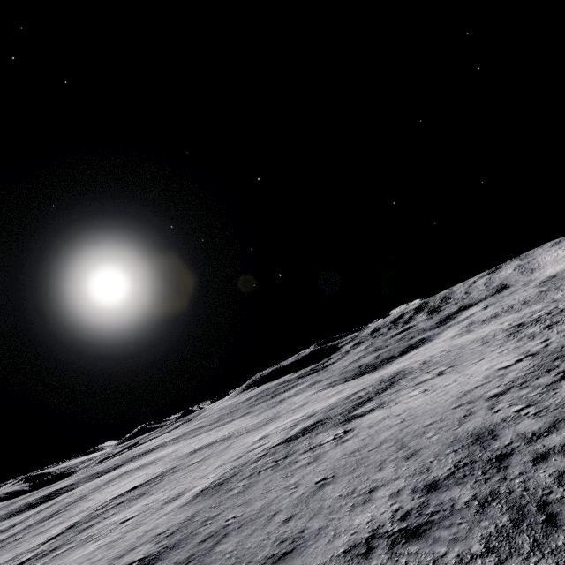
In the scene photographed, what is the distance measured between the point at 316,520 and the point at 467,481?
494 centimetres

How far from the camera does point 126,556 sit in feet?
44.3

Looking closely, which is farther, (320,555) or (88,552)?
(88,552)

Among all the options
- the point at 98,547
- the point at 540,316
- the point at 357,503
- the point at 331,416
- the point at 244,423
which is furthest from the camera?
the point at 244,423

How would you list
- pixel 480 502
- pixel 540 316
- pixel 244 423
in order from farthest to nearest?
1. pixel 244 423
2. pixel 540 316
3. pixel 480 502

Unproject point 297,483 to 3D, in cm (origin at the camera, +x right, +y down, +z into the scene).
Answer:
(71, 923, 1298)

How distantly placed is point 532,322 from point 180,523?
107 feet

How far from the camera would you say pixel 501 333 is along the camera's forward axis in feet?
92.2

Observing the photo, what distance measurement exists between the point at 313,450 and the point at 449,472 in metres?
9.34

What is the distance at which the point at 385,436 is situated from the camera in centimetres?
1388

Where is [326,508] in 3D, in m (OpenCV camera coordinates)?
(1.54, 7.93, 9.94)

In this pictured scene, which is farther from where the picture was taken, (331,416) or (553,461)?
(331,416)

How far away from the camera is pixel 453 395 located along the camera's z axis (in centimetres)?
1545

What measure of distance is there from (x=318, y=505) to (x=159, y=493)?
19.8 meters

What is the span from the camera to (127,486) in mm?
33125

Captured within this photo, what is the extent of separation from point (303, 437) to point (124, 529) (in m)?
12.8

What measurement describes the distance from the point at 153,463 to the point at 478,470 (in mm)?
50617

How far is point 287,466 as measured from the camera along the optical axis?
15.9m

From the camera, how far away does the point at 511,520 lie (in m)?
6.23

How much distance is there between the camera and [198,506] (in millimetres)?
16016

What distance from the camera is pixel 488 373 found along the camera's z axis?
1644cm

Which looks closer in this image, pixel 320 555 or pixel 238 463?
pixel 320 555

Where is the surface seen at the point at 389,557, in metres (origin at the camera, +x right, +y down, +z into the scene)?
(2.55, 6.54, 6.72)
